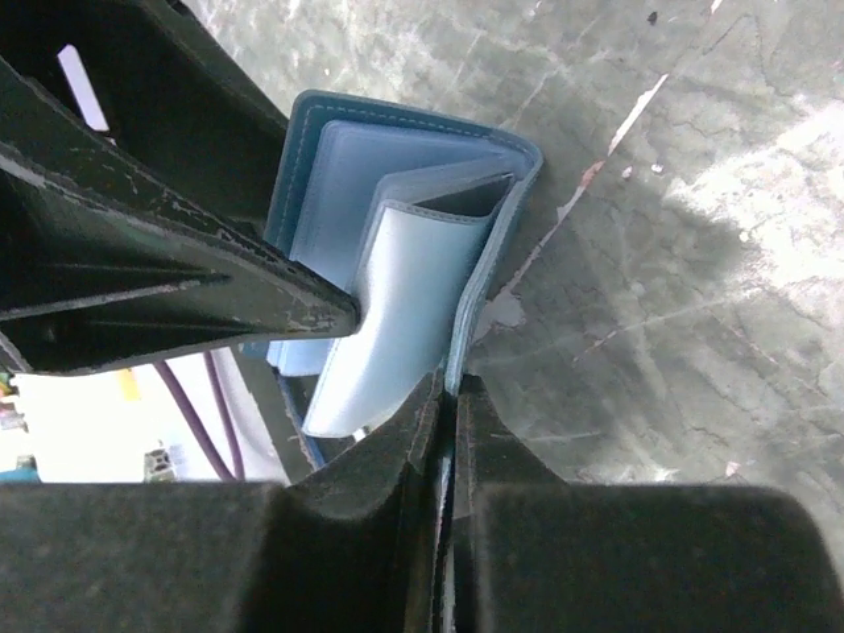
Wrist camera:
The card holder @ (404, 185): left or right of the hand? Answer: left
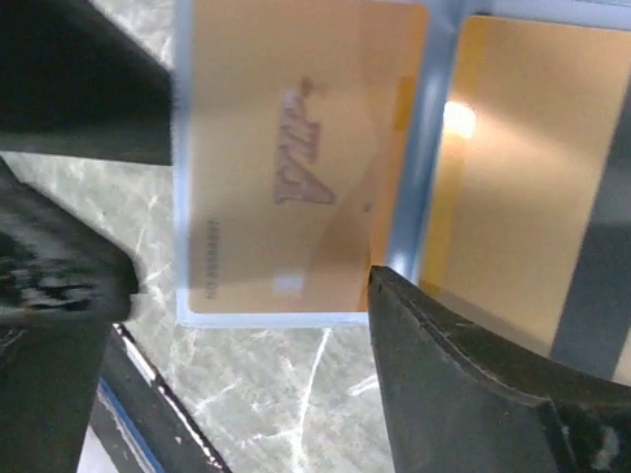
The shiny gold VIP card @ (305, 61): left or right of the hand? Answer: right
